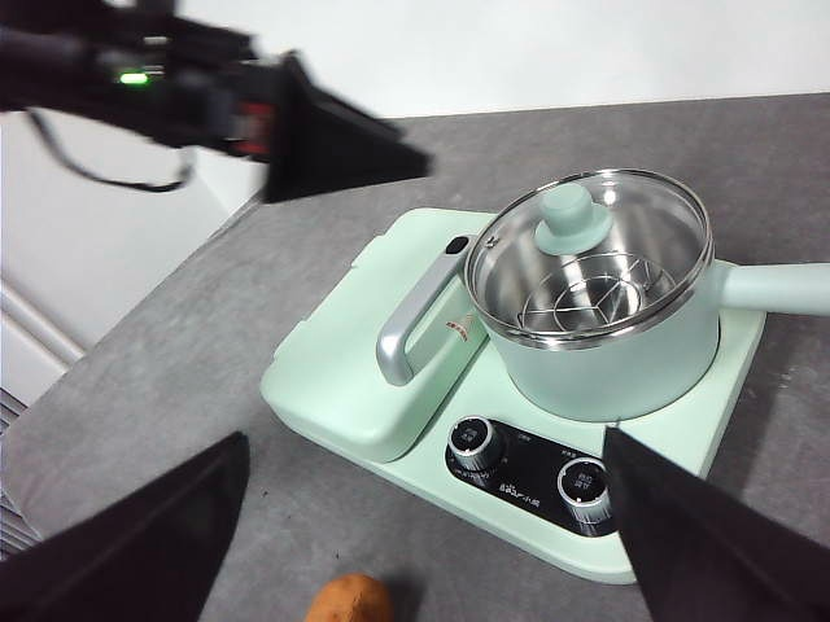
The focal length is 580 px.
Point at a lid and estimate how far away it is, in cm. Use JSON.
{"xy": [592, 279], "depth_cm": 42.6}
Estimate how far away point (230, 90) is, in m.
0.282
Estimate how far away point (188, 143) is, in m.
0.296
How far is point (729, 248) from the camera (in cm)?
52.5
